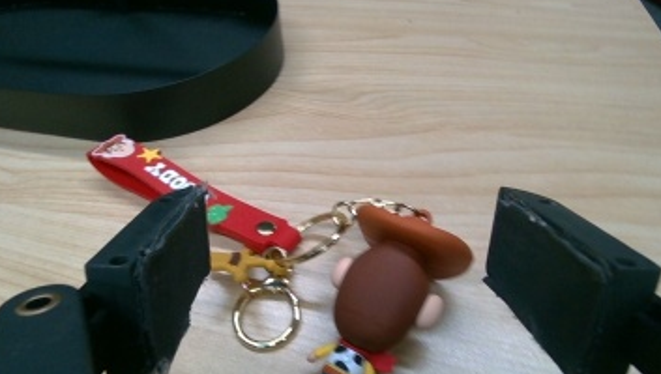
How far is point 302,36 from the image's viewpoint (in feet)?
0.920

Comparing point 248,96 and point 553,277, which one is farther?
point 248,96

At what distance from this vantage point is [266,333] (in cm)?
13.6

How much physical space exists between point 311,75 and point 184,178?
107 mm

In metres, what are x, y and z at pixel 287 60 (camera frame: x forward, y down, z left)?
(0.259, -0.080, 0.028)

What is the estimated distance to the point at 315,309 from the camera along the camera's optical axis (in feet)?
0.466

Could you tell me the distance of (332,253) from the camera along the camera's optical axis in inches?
6.24

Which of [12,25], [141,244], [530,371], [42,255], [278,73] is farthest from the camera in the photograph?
[12,25]

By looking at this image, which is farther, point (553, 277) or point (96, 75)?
point (96, 75)

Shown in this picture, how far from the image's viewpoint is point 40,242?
0.544ft

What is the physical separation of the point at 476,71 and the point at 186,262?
21.2 cm

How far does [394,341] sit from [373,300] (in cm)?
1.3

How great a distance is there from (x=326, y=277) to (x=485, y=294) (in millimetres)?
57

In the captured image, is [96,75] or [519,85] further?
[96,75]

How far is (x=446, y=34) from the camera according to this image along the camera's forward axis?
10.81 inches

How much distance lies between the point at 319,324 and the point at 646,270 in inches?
3.83

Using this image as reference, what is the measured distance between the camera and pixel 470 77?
0.238 meters

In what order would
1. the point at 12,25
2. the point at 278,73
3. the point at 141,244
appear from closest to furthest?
the point at 141,244 < the point at 278,73 < the point at 12,25

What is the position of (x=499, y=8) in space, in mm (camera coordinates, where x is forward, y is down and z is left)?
(299, -128, -121)

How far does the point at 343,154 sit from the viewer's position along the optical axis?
197 mm

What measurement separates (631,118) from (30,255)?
0.936 feet

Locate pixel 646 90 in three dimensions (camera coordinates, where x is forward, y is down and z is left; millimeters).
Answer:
(225, -52, -170)

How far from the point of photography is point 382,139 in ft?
0.669
